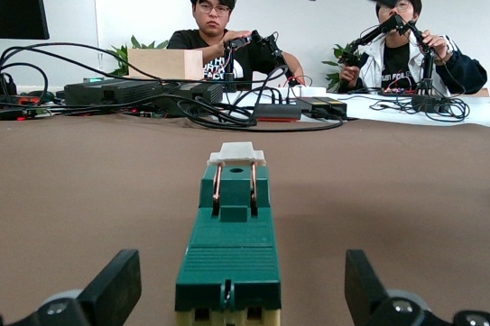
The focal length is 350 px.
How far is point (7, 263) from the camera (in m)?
0.200
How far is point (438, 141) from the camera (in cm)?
53.5
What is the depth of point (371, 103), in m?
1.059
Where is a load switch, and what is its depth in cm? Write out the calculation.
Position in the image: (232, 257)
Endpoints: (189, 242), (276, 242)
Size in pixels = 276 − 189 = 87 px
Real size ≈ 4.2 cm
Depth = focal length × real size / size in pixels = 350 × 4.2 / 87 = 16.9 cm
